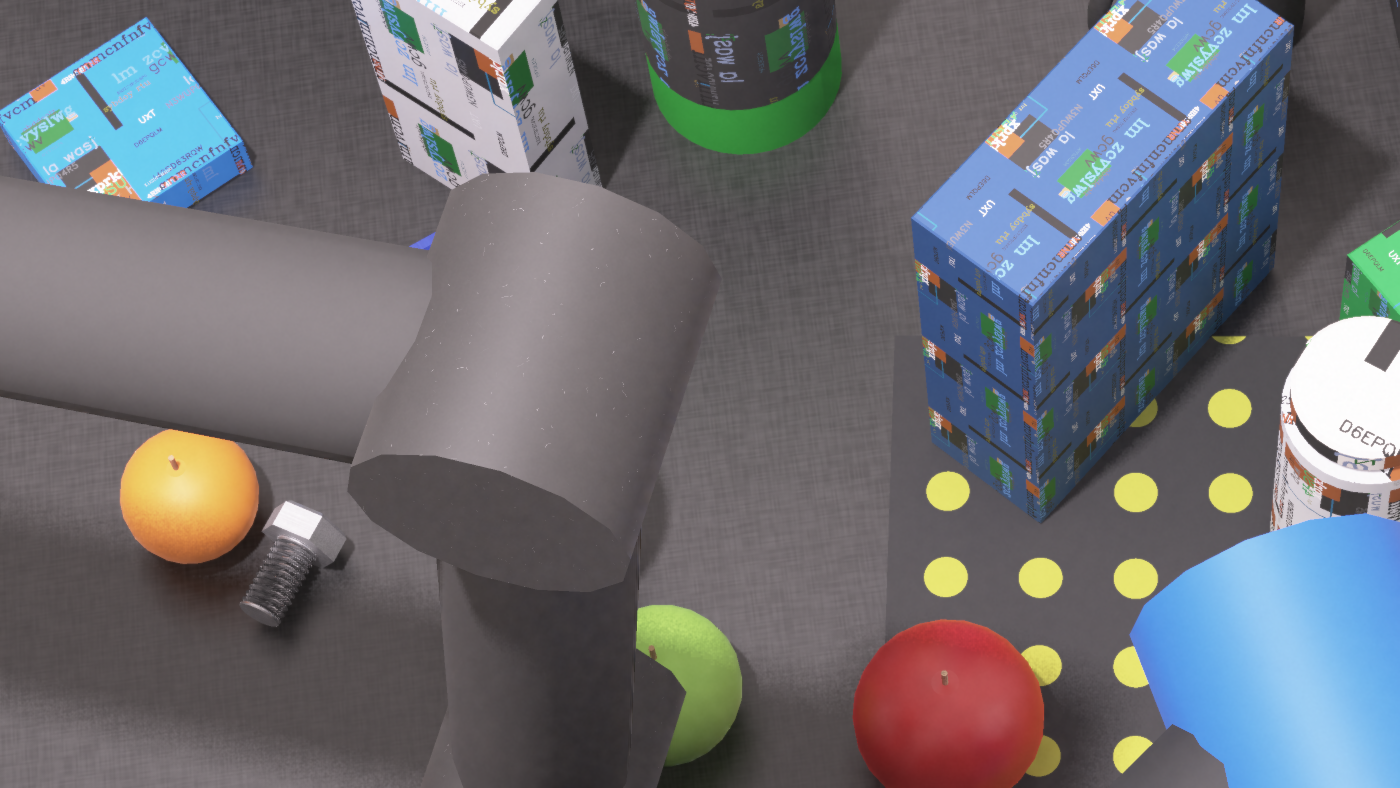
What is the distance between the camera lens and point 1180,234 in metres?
1.581

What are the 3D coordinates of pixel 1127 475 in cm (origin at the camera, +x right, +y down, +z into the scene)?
(18.5, 3.5, 167.9)

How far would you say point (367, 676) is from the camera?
1672 millimetres

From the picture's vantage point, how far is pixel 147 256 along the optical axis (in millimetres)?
1129

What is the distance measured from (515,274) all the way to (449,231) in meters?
0.035

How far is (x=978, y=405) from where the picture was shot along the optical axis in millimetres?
1616

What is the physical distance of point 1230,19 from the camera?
5.041 feet

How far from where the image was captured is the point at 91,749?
5.475 feet

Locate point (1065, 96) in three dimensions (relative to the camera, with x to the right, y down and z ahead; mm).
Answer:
(144, -117, 1528)

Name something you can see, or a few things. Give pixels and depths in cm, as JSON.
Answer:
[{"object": "box", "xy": [127, 126], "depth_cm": 177.5}]

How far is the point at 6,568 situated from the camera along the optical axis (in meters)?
1.710

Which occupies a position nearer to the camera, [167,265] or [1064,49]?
[167,265]

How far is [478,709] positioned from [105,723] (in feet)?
1.346

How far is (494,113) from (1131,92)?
0.289 meters

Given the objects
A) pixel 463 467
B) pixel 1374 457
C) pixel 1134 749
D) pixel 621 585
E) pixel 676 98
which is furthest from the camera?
pixel 676 98

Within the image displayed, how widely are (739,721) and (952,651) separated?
0.384ft

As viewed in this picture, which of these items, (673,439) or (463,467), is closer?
(463,467)

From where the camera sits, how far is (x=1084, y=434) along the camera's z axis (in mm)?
1643
